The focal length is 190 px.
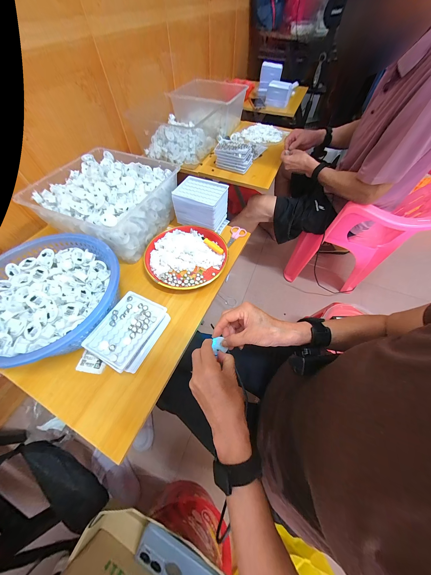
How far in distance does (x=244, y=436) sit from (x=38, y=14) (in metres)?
0.965

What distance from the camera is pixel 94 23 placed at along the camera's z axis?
0.569 m

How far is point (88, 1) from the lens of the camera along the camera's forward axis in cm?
52.6

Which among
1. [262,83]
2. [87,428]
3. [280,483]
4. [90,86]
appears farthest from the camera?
[262,83]

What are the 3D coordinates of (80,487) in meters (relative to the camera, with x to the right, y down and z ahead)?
(-0.344, 0.508, 0.473)

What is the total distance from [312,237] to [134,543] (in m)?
1.102

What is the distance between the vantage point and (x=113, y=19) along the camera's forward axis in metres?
0.600

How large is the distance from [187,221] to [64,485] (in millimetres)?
745

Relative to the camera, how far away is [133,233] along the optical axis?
0.461 metres

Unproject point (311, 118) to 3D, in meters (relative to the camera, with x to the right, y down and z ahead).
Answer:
(1.031, -1.807, 1.995)

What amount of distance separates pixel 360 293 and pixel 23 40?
1573mm

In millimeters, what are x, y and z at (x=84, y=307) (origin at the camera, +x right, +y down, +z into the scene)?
(-280, 43, 396)

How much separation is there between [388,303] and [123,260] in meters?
1.313

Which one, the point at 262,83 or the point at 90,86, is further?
the point at 262,83

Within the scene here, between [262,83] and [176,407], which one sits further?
[262,83]

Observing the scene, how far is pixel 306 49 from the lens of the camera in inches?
50.86

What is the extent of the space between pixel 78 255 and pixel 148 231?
0.563 feet

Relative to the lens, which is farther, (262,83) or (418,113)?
(262,83)

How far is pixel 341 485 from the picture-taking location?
0.166 meters

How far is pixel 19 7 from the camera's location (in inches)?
16.19

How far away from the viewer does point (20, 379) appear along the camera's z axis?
351 millimetres

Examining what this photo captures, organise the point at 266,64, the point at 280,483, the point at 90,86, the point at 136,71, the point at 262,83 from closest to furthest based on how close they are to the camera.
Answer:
the point at 280,483 → the point at 90,86 → the point at 136,71 → the point at 266,64 → the point at 262,83

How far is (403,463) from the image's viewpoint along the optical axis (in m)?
0.138
